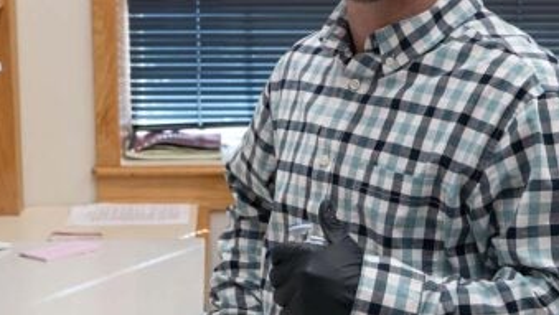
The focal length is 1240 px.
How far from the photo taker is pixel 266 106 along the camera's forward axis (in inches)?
74.1

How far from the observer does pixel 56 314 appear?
218 cm

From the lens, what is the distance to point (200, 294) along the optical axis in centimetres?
231

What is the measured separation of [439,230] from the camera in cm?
154

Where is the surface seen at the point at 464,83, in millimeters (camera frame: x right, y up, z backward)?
(231, 93, -1552)

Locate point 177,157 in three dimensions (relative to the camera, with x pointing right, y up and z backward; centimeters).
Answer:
(-26, 0, -316)

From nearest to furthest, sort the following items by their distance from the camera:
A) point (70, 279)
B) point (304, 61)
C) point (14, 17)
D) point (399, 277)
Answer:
point (399, 277) < point (304, 61) < point (70, 279) < point (14, 17)

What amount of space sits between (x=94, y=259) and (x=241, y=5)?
0.92m

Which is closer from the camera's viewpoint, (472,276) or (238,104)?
(472,276)

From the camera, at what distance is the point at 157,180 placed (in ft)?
10.1

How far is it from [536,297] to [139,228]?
153 centimetres

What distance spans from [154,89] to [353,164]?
1701mm

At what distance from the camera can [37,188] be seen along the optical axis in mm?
3125

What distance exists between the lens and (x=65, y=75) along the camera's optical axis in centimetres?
308

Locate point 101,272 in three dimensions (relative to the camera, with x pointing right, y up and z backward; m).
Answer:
(-0.35, -0.23, -2.46)

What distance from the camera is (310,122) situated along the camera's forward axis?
1.68 m

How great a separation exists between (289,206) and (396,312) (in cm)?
29

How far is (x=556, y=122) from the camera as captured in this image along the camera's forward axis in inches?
58.7

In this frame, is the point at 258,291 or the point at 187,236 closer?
the point at 258,291

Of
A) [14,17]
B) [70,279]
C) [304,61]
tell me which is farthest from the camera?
[14,17]

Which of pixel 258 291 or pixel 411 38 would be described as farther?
pixel 258 291

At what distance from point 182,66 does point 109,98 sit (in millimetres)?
241

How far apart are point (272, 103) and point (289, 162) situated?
169 mm
